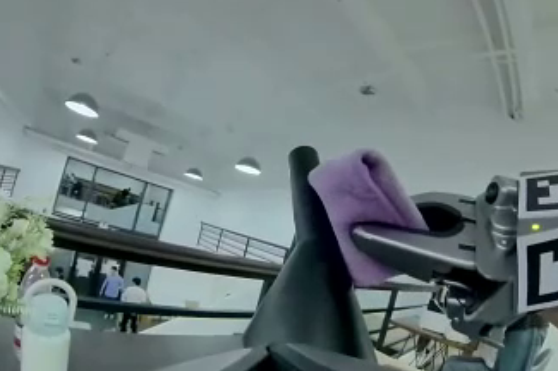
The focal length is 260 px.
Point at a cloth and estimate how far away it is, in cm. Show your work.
Pixel: (368, 208)
Endpoints: (334, 231), (410, 198)
Apparent size = sqrt((410 - 334)**2 + (231 - 198)**2) = 83 px
True size ~ 6.9 cm
Depth = focal length * true size / apparent size = 260 * 6.9 / 83 = 21.6 cm
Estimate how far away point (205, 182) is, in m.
6.701
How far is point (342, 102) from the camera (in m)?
3.765
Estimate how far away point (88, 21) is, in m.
2.530
